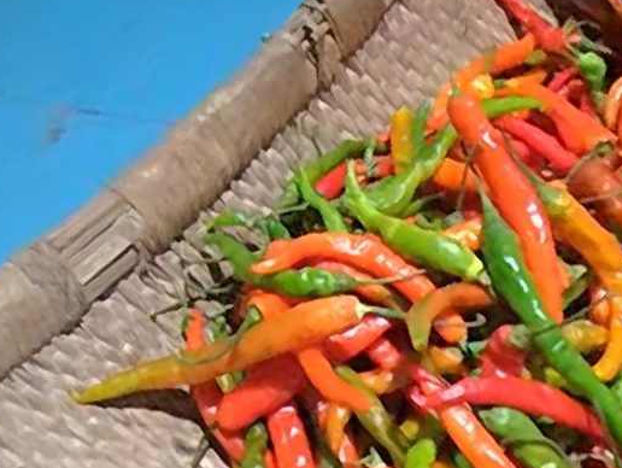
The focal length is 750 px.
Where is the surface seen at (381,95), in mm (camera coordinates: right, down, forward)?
(44, -88, 480)

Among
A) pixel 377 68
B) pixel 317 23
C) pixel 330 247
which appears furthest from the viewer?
pixel 377 68

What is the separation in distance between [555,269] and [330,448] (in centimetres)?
12.3

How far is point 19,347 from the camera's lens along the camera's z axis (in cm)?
32.4

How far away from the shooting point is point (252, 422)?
340mm

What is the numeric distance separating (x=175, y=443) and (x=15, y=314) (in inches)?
3.88

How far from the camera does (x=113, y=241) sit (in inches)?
13.74

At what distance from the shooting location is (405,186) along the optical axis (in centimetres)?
39.3

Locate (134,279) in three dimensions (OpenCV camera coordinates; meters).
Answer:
(-0.088, 0.022, 0.368)

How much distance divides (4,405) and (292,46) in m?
0.236

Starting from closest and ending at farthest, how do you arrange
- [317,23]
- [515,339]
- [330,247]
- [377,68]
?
[515,339] → [330,247] → [317,23] → [377,68]

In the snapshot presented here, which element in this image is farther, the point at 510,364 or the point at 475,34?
the point at 475,34

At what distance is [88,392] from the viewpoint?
344 millimetres

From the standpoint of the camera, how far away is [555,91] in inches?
20.37

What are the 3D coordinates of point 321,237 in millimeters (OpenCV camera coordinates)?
(4, 1, 330)

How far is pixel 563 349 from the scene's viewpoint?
0.994 feet

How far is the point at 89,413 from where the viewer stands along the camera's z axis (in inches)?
13.67

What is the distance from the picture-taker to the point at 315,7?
1.406ft

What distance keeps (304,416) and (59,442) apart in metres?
0.111

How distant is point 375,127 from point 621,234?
0.180 metres

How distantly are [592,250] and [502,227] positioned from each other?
0.138 feet

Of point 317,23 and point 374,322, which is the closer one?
point 374,322

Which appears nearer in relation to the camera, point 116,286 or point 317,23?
point 116,286
